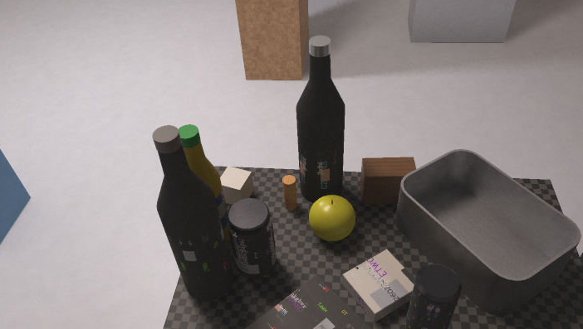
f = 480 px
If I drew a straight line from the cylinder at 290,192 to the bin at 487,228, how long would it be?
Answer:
325 millimeters
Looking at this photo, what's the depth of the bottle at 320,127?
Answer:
730 millimeters
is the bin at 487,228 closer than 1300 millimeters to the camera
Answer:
yes
